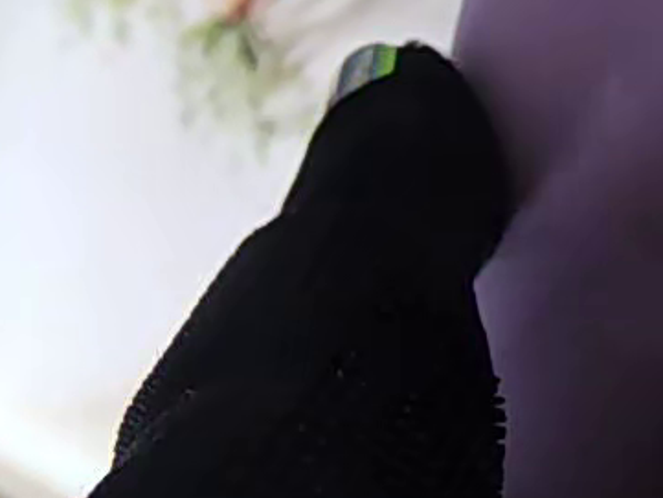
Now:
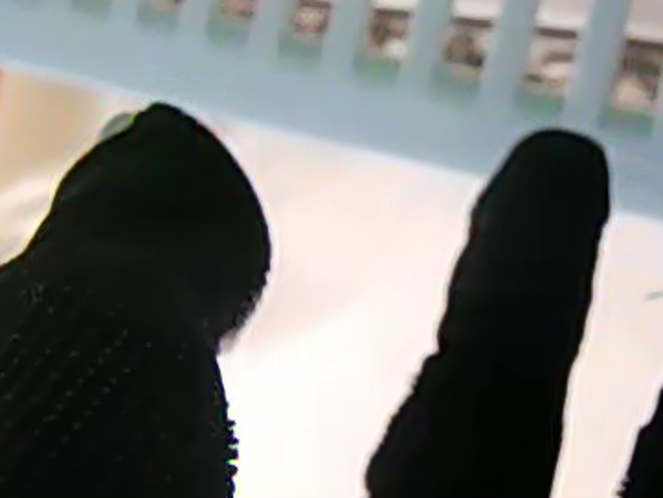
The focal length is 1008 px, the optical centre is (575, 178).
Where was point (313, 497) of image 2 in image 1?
hidden
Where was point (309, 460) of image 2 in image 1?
hidden
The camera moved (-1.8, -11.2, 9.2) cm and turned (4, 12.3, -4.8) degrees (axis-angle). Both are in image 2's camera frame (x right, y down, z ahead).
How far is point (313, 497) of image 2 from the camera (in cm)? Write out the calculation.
Match in image 1: hidden, so can't triangulate
Depth by eye ~ 45.0 cm
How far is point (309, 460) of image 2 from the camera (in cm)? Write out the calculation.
Match in image 1: hidden, so can't triangulate
Depth by eye ~ 45.3 cm
